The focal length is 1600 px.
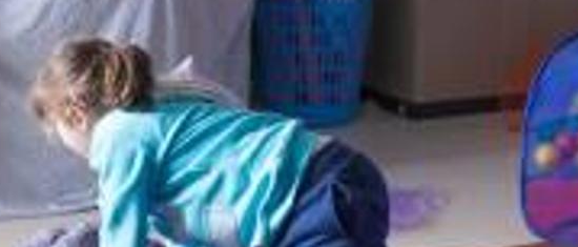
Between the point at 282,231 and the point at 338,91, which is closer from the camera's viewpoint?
the point at 282,231

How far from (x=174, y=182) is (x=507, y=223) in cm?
179

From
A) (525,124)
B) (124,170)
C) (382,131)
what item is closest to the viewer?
(124,170)

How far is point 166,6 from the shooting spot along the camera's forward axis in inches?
153

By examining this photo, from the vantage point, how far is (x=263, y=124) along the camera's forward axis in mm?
2208

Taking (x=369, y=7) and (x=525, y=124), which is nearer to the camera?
(x=525, y=124)

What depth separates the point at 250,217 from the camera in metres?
2.16

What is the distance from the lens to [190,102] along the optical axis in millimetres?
2276

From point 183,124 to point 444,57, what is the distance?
9.15 ft

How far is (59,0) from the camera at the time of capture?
3.72 meters

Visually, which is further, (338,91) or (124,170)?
(338,91)

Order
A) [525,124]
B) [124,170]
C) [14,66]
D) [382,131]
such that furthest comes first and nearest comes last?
[382,131] → [14,66] → [525,124] → [124,170]

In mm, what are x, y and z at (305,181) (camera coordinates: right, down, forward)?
(22, 77, 2137)

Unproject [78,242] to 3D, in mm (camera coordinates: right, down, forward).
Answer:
(-393, 221, 2967)

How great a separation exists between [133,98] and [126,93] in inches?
0.5

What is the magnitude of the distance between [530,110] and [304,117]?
199 cm

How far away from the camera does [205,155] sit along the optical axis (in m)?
2.17

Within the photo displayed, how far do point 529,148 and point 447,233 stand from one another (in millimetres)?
906

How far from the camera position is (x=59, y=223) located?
3697mm

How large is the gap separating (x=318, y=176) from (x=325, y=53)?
258cm

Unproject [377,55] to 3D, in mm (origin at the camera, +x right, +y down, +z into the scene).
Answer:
(279, -215, 5106)

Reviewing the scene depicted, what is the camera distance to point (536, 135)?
2830mm

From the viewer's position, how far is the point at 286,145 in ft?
7.09
